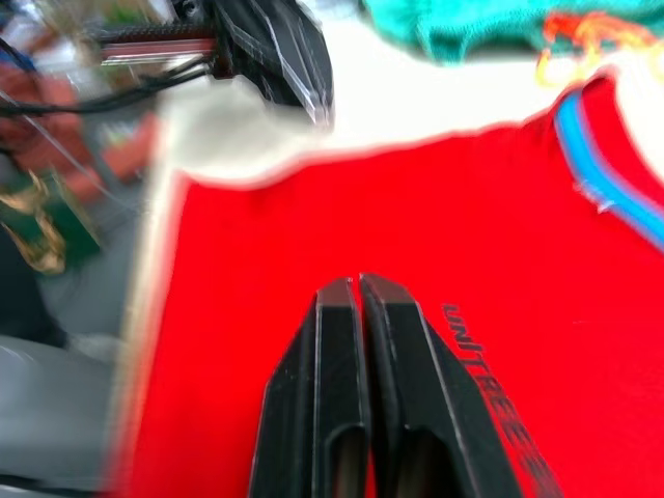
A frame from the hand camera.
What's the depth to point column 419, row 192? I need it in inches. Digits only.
7.6

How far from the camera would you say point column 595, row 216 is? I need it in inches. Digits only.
7.0

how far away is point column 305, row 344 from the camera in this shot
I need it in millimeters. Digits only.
68

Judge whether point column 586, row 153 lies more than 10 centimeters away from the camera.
Yes

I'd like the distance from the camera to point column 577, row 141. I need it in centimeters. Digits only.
19.7

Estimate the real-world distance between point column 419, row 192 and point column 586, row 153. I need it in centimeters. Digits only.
8.3

